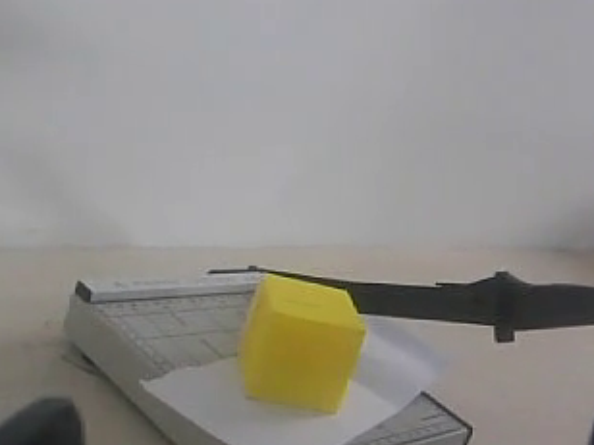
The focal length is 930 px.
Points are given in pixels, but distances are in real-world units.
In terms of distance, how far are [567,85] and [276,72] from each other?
460 millimetres

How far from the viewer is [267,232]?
3.060 feet

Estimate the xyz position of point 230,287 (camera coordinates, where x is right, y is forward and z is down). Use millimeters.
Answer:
(-51, 708, 50)

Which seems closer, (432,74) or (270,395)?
(270,395)

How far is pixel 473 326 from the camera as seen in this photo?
896mm

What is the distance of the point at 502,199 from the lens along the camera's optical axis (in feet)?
3.819

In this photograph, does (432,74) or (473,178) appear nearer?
(432,74)

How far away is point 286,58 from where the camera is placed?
2.783 feet

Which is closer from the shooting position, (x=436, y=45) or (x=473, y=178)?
(x=436, y=45)

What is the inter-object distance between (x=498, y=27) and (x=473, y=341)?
14.28 inches

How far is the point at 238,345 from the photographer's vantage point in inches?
24.94

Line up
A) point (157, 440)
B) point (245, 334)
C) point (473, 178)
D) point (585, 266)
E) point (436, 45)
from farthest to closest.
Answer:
1. point (585, 266)
2. point (473, 178)
3. point (436, 45)
4. point (245, 334)
5. point (157, 440)

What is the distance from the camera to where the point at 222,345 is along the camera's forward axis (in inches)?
24.65

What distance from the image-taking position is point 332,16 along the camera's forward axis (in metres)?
0.858

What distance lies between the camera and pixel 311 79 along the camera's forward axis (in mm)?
879

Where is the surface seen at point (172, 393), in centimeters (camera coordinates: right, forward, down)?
(-7.2, 54.3, 10.0)

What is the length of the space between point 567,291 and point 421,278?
0.419 meters

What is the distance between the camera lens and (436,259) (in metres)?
1.066

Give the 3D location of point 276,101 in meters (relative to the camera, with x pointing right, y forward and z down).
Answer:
(-0.018, 0.863, -0.112)

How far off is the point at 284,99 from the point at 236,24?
9.7 cm

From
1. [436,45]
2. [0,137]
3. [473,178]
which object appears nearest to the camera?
[0,137]

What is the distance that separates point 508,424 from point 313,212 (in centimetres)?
33.1

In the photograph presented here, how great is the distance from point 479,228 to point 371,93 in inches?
11.97
